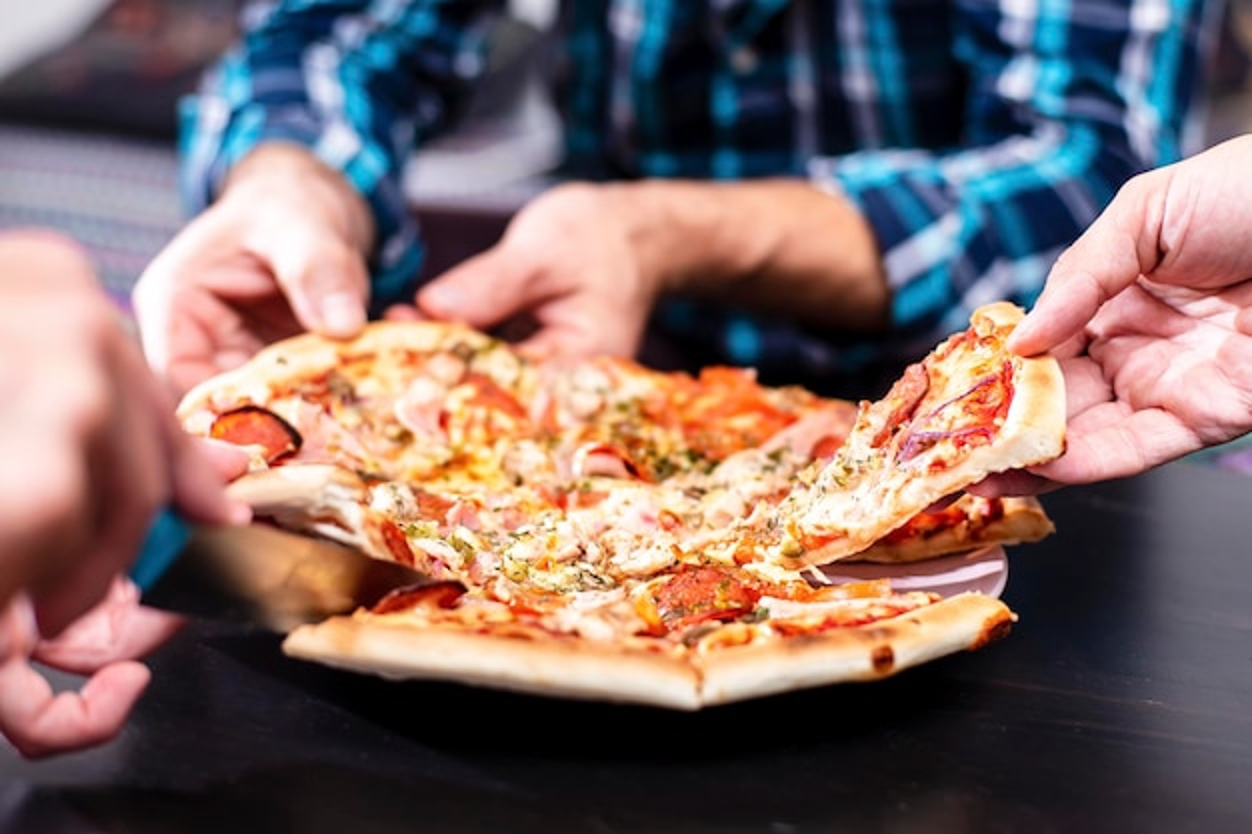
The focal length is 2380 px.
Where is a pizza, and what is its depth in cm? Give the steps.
Location: (635, 509)
Endpoints: (233, 491), (1049, 527)
Size in pixels = √((1049 − 233)² + (527 − 491)²) = 817 px
True size ≈ 30.8 cm
Depth = focal length × true size / size in pixels = 2380 × 30.8 / 817 = 89.7 cm
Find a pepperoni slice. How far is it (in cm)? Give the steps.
Location: (259, 431)
Endpoints: (215, 421), (303, 443)
Size in pixels = √((303 − 215)² + (443 − 421)²) = 91 px
True size ≈ 3.5 cm
Depth = focal length × true size / size in pixels = 2380 × 3.5 / 91 = 91.5 cm
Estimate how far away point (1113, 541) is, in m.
1.015
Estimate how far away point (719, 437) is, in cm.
104.4
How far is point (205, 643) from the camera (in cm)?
86.6
